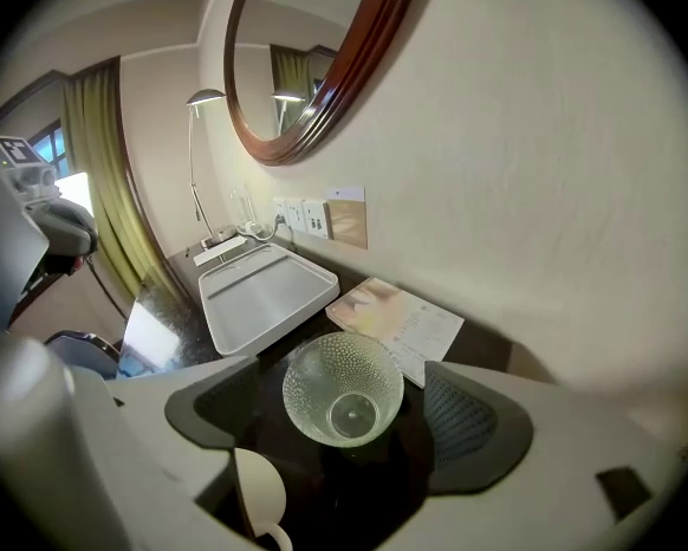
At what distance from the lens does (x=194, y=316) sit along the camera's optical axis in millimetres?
309

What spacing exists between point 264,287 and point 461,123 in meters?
0.412

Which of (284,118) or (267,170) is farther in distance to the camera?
(267,170)

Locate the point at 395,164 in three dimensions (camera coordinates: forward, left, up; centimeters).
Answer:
(22.5, -7.4, 15.9)

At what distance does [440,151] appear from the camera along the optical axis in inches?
6.89

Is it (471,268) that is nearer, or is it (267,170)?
(471,268)

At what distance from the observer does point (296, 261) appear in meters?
0.417

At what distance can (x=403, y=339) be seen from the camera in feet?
0.704

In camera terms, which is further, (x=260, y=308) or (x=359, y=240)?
(x=359, y=240)

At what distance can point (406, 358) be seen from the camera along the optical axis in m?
0.193

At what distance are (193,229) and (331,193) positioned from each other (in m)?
1.351

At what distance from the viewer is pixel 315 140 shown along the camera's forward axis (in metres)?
0.281

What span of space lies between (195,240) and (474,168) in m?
1.622

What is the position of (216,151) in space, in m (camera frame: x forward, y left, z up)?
(0.855, 0.819, 0.795)

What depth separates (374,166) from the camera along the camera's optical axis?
0.820 feet

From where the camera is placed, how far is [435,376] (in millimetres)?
69

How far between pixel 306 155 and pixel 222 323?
382 millimetres
